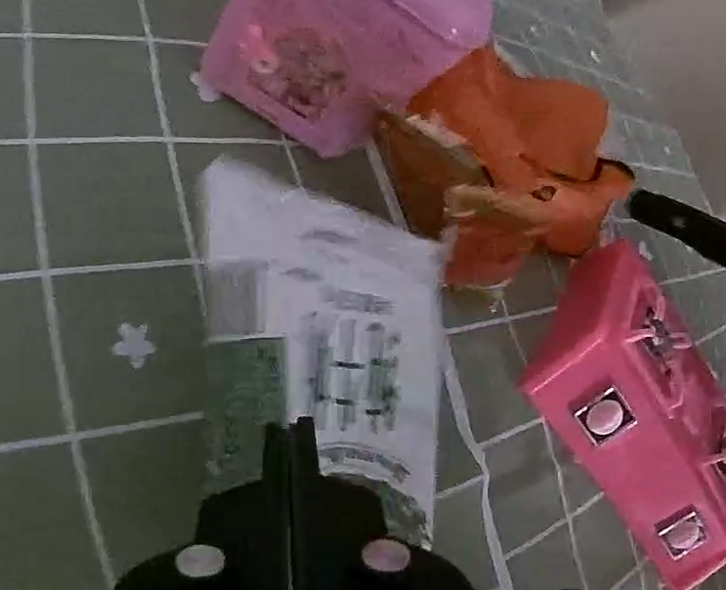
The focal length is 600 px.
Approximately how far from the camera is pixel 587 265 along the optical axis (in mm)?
304

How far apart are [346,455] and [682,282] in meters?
0.358

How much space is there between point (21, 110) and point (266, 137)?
0.094 meters

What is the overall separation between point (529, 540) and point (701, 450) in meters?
0.114

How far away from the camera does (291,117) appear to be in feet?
0.723

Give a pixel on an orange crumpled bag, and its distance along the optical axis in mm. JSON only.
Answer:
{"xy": [522, 164], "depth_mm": 240}

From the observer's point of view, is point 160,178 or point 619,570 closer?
point 160,178

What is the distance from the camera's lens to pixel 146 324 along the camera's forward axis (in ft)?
0.562

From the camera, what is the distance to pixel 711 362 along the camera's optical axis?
0.395 meters

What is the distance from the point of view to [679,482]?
0.852 feet

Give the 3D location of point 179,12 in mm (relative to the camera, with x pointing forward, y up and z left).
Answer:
(226, 120, 74)

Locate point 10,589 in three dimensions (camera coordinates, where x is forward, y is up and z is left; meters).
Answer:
(0.121, -0.077, 0.088)

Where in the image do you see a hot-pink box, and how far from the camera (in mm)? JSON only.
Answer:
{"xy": [629, 399], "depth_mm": 251}

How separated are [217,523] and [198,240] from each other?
0.408 feet

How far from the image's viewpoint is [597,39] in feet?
1.685

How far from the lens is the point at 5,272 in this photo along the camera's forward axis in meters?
0.151

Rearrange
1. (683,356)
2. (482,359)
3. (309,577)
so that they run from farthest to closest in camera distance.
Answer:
(683,356) > (482,359) > (309,577)

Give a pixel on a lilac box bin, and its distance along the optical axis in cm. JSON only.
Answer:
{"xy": [356, 18], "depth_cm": 17.3}

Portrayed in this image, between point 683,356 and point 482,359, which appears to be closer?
point 482,359

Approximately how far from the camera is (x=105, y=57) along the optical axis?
0.646 feet
